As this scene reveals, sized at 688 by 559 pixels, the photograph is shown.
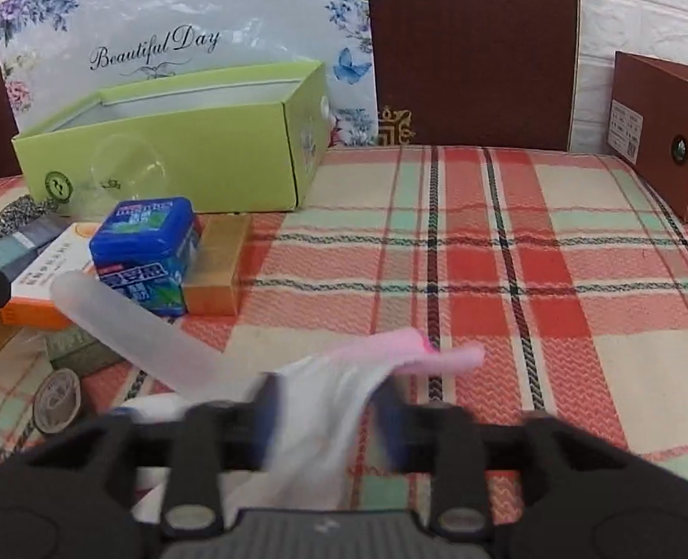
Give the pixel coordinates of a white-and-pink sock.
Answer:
(324, 397)

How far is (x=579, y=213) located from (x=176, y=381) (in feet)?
1.005

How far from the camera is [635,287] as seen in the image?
259 millimetres

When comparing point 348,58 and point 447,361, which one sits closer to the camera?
point 447,361

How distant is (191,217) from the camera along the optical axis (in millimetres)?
272

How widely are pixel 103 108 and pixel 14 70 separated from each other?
0.162 m

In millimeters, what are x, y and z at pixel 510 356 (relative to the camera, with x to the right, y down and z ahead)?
(87, 40, 229)

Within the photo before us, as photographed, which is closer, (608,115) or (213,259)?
(213,259)

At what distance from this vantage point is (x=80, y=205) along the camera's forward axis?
0.377 meters

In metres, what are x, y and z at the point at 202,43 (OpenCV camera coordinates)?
(-0.146, -0.247, 0.426)

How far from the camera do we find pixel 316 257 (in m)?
0.313

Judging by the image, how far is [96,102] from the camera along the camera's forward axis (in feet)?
1.515

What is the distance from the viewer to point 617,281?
0.265 m

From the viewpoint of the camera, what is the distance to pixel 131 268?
0.249m

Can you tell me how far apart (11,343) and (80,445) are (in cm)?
24.9

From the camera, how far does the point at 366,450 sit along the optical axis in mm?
188

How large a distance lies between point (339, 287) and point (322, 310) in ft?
0.074

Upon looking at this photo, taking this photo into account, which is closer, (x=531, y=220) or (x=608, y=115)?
(x=531, y=220)
